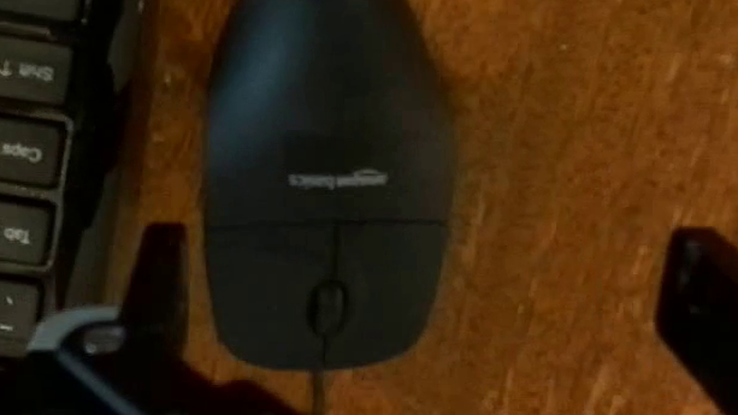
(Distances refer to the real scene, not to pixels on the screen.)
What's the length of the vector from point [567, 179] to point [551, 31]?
4.0 centimeters
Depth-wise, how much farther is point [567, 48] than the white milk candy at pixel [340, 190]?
I can't see the white milk candy here.
